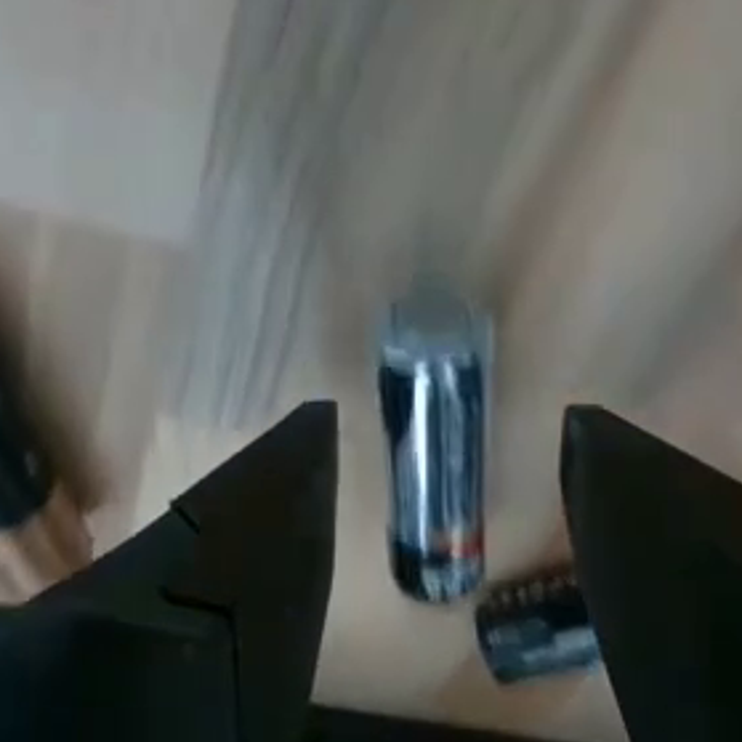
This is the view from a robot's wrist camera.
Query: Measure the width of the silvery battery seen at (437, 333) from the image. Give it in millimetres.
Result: roughly 12 mm
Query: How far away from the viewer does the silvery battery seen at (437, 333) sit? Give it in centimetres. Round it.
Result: roughly 10 cm
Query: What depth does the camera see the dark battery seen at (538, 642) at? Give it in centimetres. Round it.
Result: roughly 14 cm
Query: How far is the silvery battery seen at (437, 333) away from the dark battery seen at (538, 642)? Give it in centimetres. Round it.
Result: roughly 6 cm
